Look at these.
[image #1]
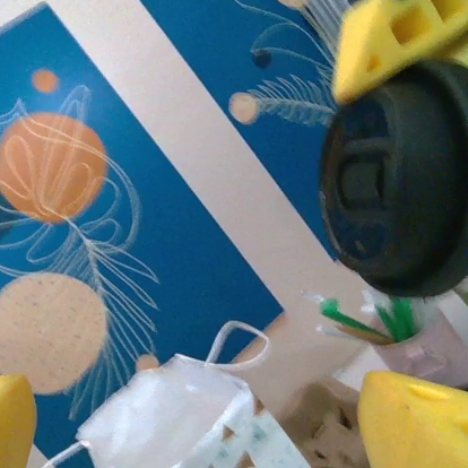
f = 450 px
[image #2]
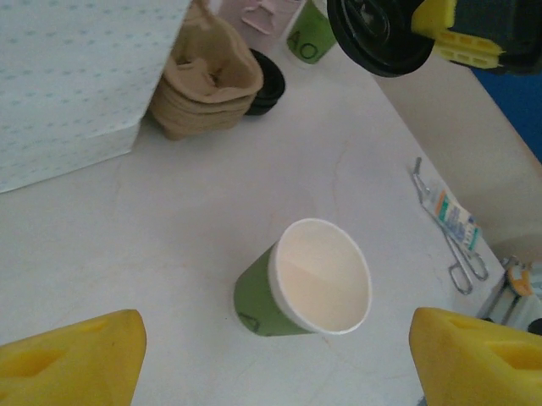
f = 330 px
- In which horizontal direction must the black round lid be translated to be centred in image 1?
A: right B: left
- B
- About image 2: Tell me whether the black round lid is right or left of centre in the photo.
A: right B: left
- A
